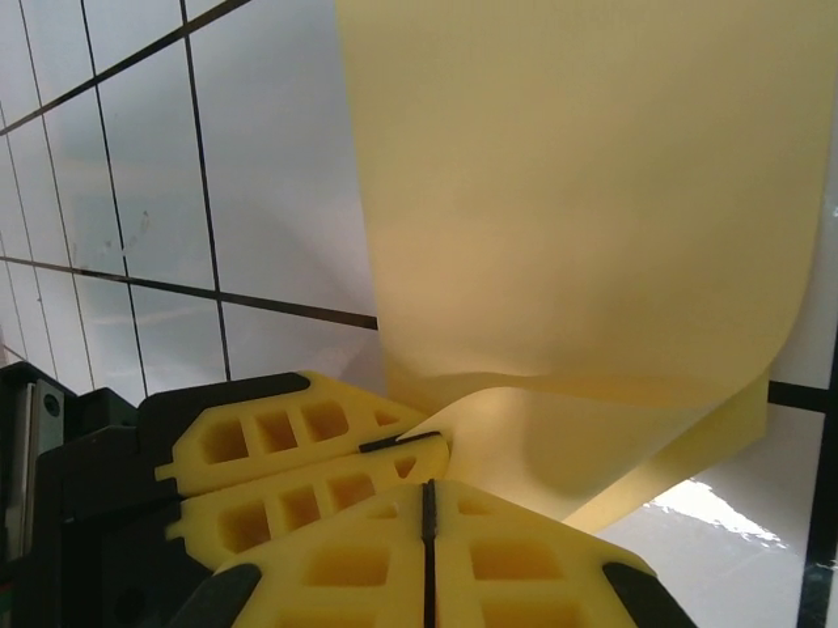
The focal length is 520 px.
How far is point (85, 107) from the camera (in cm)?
27.0
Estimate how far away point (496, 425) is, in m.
0.125
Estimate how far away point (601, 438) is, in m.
0.107
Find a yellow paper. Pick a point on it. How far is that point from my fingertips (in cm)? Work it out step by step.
Where the fingertips would meet: pixel (430, 510), depth ≈ 9.3 cm
Yellow paper: pixel (592, 173), depth ≈ 10.0 cm
Forward = object depth - fingertip depth = 10.0 - 9.3 = 0.7 cm
Right of the fingertips ≈ 3.2 cm
Down from the fingertips ≈ -6.3 cm
Total distance = √(forward² + right² + down²) = √(0.7² + 3.2² + (-6.3)²) = 7.1 cm
